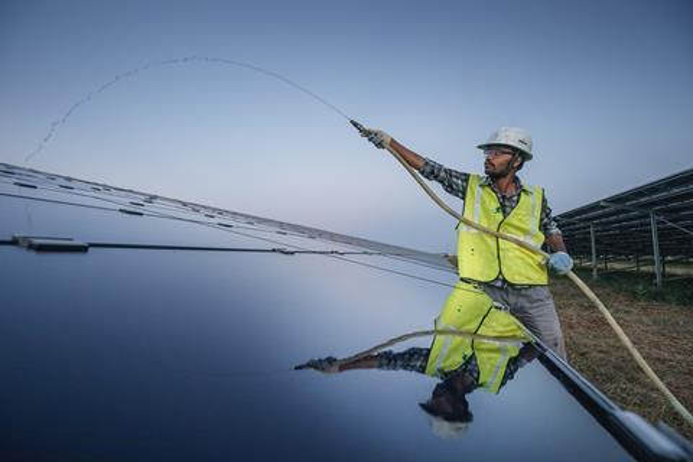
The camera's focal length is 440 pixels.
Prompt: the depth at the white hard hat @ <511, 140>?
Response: 2.41 meters.

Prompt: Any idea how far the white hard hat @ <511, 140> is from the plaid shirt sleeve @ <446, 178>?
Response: 0.40 meters.

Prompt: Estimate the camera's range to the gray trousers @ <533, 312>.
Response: 2.24 meters.

